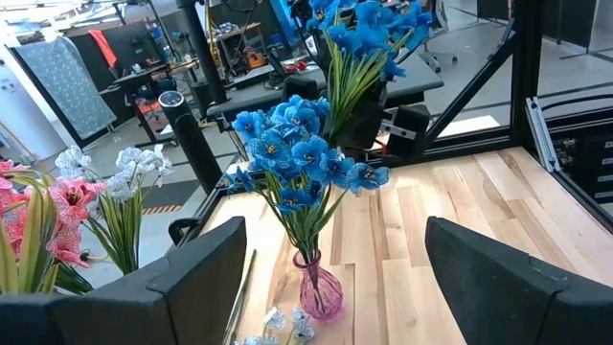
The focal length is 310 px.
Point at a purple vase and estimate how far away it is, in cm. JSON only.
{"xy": [320, 284], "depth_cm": 40.9}
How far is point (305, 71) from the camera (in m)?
1.154
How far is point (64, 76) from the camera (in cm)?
459.3
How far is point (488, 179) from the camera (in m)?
0.603
